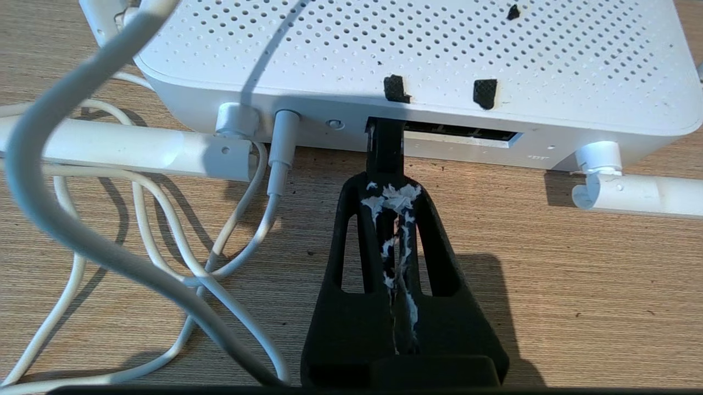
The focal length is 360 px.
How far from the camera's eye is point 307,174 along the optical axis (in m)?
0.144

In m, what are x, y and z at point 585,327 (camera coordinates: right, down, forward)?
(0.087, 0.047, 0.133)

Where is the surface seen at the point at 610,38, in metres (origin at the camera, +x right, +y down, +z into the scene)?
(0.095, -0.062, 0.132)

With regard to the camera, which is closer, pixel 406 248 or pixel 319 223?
pixel 406 248

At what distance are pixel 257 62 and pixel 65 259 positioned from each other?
98 mm

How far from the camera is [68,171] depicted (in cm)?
11.1

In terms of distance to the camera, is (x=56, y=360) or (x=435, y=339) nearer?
(x=435, y=339)

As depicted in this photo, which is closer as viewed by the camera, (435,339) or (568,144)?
(435,339)

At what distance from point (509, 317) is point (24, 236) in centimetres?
18.0

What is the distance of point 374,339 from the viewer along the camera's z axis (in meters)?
0.074

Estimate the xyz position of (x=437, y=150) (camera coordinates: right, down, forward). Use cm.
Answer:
(3.3, -2.1, 14.3)

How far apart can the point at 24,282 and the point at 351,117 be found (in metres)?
0.127

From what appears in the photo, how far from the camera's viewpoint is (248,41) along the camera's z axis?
117 mm

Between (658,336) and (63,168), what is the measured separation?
0.217 m

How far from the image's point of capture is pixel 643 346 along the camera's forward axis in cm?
13.2

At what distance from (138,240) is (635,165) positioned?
0.209 metres

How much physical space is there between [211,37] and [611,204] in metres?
0.148

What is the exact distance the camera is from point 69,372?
0.115m

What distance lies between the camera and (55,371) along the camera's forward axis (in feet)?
0.376

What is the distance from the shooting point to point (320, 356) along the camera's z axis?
0.071m

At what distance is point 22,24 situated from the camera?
0.515 feet
